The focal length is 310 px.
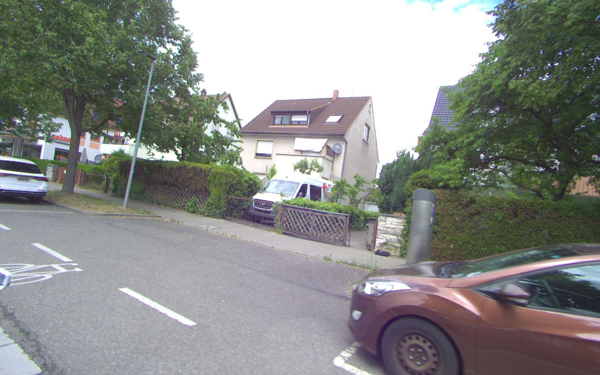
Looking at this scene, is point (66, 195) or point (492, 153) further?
point (66, 195)

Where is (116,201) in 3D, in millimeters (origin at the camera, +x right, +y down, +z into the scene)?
(-8997, 255, 14984)

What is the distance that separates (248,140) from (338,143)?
919cm

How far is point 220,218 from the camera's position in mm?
13133

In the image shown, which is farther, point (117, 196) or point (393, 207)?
point (117, 196)

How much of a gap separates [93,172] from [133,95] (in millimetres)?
13897

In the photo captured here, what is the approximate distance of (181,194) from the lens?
1470cm

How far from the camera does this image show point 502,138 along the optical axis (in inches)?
331

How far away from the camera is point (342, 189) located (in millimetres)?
16551

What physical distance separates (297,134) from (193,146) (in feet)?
32.3

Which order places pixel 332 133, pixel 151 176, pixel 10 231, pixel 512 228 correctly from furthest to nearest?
pixel 332 133, pixel 151 176, pixel 512 228, pixel 10 231

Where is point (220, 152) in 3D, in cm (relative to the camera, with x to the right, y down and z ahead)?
(-494, -256, 1884)

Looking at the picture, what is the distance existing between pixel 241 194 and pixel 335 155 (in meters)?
12.5

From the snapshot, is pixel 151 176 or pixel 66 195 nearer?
pixel 66 195

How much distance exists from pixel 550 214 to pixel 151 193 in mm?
16211

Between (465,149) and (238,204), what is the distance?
9.34 meters

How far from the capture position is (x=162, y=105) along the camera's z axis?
49.3ft

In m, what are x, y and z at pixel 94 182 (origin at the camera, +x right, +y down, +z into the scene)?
(-16.12, -0.99, 24.08)

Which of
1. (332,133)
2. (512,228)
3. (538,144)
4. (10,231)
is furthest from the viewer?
(332,133)

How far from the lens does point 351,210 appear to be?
58.0ft

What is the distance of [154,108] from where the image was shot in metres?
13.2

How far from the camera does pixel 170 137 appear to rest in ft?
49.8

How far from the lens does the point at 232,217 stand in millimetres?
13616
